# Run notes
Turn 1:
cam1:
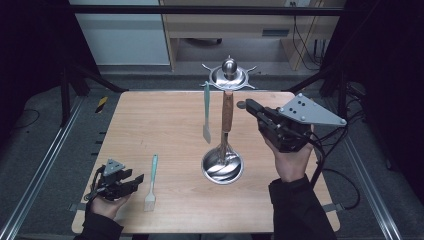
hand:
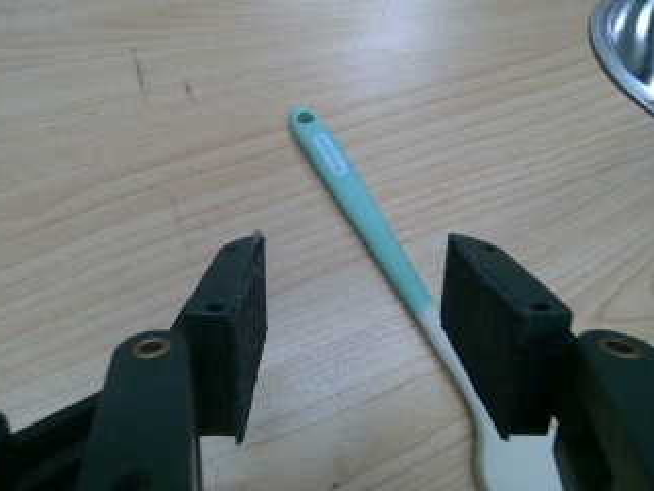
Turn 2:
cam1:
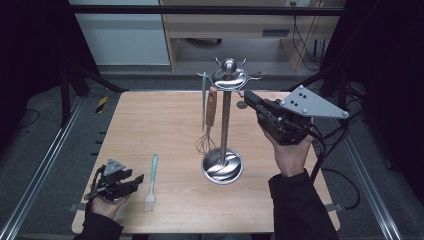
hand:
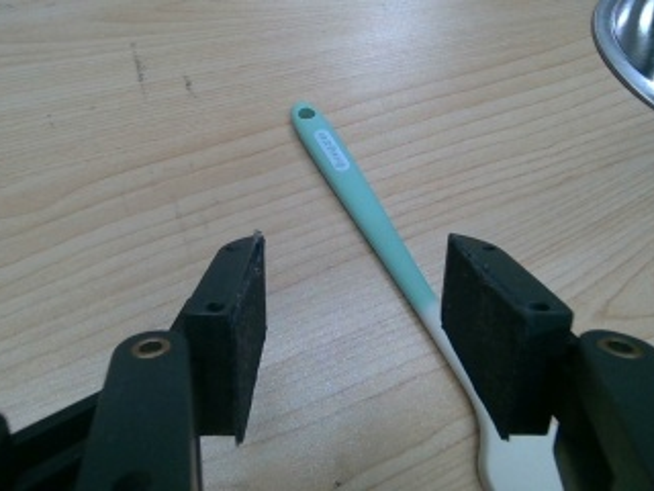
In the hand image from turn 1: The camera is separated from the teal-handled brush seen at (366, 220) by 177 mm.
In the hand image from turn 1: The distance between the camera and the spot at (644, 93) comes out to 234 mm.
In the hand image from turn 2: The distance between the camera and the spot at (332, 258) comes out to 172 mm.
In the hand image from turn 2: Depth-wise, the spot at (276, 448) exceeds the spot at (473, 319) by 47 mm.
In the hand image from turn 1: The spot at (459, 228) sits 187 mm from the camera.
